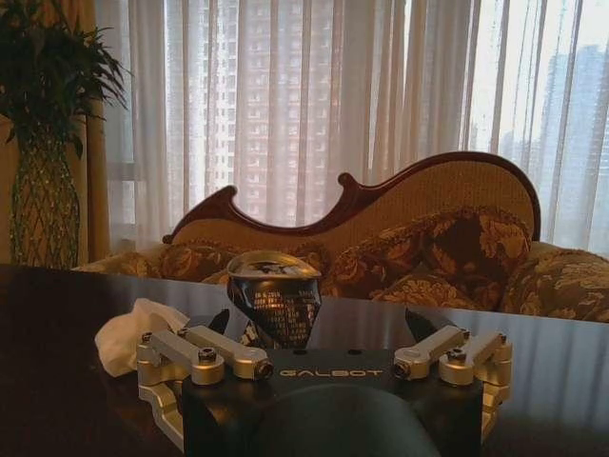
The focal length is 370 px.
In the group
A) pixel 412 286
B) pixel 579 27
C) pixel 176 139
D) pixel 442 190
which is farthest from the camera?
pixel 176 139

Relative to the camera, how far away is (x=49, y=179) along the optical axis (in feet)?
5.724

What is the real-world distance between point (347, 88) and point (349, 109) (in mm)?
118

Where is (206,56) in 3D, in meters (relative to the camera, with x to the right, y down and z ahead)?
(-0.576, -1.064, 2.259)

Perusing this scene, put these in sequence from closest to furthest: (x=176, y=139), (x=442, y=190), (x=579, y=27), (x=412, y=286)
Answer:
1. (x=412, y=286)
2. (x=442, y=190)
3. (x=579, y=27)
4. (x=176, y=139)

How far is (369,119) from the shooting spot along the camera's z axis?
2.121 metres

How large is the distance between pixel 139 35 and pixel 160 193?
1.004 meters

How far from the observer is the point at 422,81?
2.050m

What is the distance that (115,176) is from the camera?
2.525 metres

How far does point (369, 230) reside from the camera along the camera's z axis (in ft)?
5.118

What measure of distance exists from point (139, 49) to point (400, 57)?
1.621 metres

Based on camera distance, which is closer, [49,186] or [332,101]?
[49,186]

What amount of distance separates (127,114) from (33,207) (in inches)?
37.13

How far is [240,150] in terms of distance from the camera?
2296 millimetres

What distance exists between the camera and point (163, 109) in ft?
7.767

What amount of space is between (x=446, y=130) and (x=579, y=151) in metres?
0.666

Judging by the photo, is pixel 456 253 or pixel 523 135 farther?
pixel 523 135

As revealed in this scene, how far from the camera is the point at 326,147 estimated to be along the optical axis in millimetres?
2186

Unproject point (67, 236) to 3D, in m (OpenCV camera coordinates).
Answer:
(-1.179, 0.031, 1.854)

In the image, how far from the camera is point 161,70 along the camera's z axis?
7.662ft

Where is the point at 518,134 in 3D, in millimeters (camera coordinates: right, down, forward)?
(1162, -514, 1977)

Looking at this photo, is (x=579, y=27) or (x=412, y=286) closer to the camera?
(x=412, y=286)

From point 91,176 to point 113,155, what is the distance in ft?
0.666
